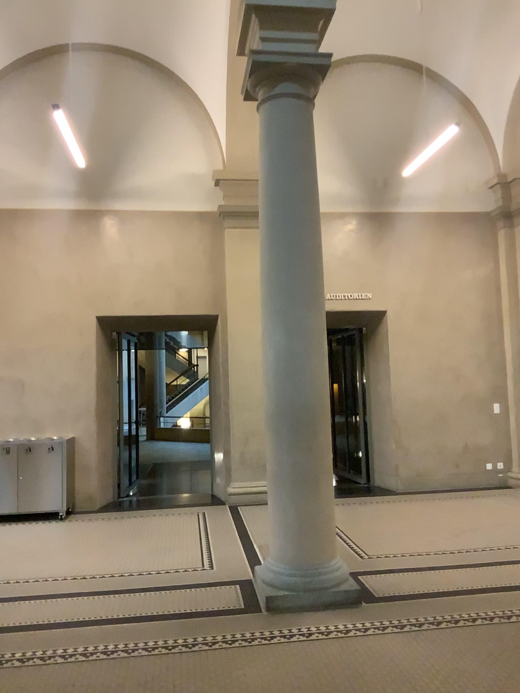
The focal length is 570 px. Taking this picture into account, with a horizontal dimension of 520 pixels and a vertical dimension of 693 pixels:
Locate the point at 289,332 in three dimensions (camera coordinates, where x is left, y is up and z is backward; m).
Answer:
(-0.24, 0.05, -4.45)

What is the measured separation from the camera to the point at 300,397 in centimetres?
438

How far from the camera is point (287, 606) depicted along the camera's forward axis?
4.09 meters

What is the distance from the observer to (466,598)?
4164 mm

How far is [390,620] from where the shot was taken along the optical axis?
3801 mm

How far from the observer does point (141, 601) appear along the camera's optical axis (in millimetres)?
4242

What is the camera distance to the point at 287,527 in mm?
4363

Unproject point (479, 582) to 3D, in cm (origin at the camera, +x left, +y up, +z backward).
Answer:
(-171, -188, -445)

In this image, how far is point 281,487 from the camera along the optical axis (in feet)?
14.5

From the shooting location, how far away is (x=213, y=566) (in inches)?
197

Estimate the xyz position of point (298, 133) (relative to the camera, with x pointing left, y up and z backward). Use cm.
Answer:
(-32, 166, -464)

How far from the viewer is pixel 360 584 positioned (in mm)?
4484

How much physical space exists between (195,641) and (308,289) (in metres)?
2.56

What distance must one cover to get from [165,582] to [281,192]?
3.25 metres
